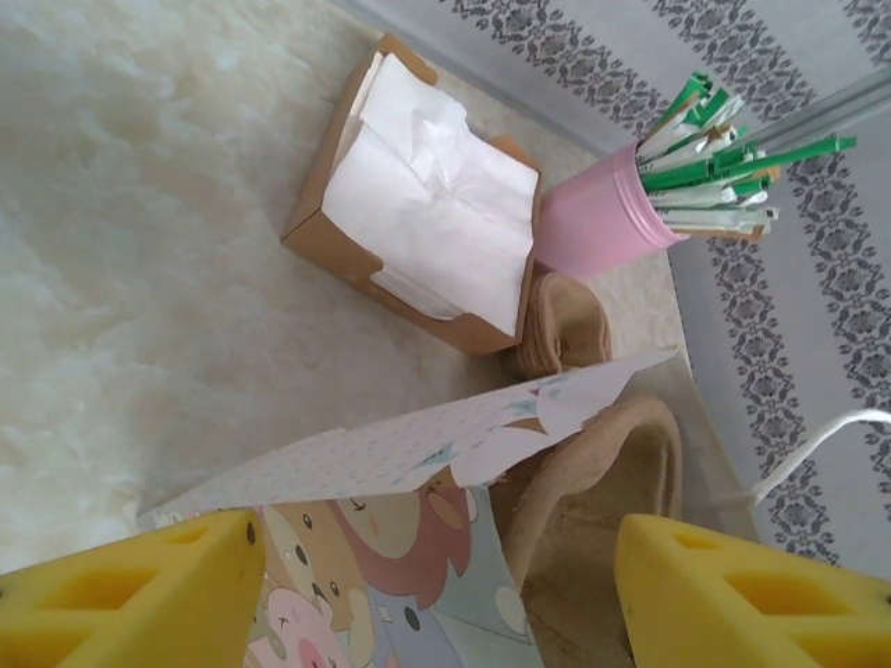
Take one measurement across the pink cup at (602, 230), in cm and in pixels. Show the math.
True size ≈ 9.8 cm
Endpoints: (574, 177), (620, 264)
Size in pixels = √((620 - 574)² + (264 - 177)²) = 98 px
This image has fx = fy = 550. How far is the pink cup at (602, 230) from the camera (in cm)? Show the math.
Depth = focal length × true size / size in pixels = 550 × 9.8 / 98 = 55.0 cm
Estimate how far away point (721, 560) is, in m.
0.072
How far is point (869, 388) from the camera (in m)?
0.695
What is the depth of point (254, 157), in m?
0.412
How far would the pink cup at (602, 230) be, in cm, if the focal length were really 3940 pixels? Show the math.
Depth = focal length × true size / size in pixels = 3940 × 9.8 / 98 = 394.0 cm
